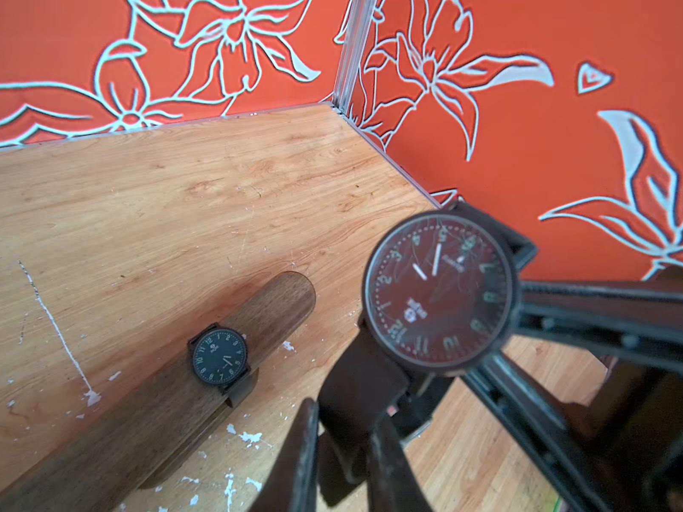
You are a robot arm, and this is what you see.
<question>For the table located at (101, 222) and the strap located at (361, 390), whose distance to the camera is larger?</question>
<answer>The table.</answer>
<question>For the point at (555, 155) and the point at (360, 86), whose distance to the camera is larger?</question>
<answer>The point at (360, 86).</answer>
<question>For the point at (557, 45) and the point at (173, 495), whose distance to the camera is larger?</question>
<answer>The point at (557, 45).</answer>
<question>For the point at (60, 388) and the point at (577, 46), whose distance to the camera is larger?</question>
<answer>The point at (577, 46).</answer>
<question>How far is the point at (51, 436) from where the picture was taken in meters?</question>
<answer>0.235 metres.</answer>
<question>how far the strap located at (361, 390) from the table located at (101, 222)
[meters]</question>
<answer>0.392 metres.</answer>
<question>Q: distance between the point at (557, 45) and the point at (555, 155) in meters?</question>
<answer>0.126 metres.</answer>
